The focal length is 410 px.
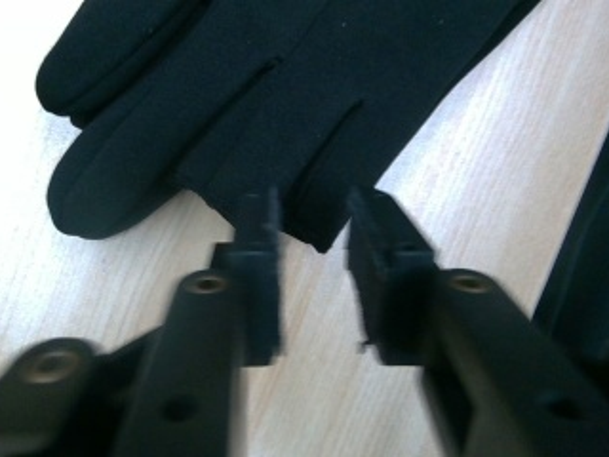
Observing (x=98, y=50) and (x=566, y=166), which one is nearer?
(x=98, y=50)

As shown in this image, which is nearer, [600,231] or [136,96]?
[136,96]

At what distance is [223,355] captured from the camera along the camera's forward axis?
2.35 inches

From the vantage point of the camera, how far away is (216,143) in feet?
0.386

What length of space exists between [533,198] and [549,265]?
0.086ft

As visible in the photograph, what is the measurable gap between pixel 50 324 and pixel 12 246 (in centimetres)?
2.9

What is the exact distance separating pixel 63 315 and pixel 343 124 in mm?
112

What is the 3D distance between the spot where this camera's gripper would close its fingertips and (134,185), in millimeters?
48

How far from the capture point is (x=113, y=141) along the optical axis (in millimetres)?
109

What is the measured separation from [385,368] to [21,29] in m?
0.170

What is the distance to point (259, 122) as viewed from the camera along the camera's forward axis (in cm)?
11.9

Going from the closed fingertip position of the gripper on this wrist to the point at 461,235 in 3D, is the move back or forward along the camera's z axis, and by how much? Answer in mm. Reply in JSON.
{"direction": "forward", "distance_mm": 46}

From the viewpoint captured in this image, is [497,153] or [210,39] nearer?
[210,39]

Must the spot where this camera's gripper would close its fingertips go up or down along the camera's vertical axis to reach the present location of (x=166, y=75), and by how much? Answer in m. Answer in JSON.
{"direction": "up", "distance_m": 0.038}

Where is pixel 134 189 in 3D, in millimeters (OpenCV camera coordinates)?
(-48, -11, 114)

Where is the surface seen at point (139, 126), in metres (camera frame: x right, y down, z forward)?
(-0.045, -0.028, 0.110)

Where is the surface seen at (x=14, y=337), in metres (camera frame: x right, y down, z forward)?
(-0.099, 0.037, 0.135)

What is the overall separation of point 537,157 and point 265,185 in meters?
0.106

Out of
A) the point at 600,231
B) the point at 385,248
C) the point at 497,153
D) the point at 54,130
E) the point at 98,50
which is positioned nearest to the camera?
the point at 385,248

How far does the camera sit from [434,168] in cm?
15.1

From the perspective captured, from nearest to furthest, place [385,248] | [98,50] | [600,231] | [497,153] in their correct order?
[385,248] < [98,50] < [497,153] < [600,231]

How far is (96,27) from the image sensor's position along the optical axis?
104 millimetres

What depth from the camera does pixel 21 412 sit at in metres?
0.051

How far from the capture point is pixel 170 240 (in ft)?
0.459

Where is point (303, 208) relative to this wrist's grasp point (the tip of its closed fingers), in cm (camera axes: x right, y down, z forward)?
(0.0, -0.1, 1.6)

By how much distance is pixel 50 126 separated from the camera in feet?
0.434
